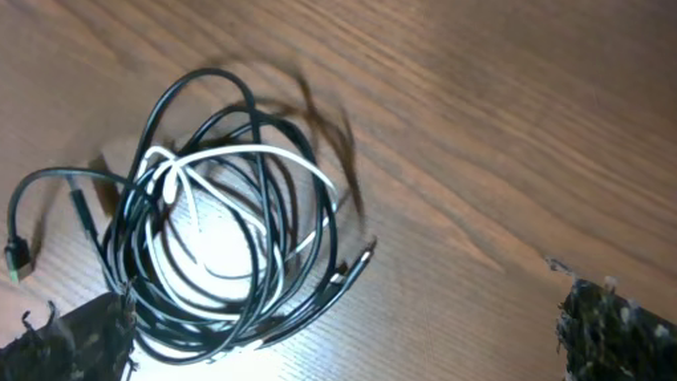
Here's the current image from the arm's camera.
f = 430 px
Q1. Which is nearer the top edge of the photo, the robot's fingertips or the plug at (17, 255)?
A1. the plug at (17, 255)

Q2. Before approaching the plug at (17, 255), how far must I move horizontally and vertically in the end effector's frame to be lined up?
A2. 21.9 centimeters to the left; 10.3 centimeters down

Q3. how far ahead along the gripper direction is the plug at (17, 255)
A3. 17.1 centimeters

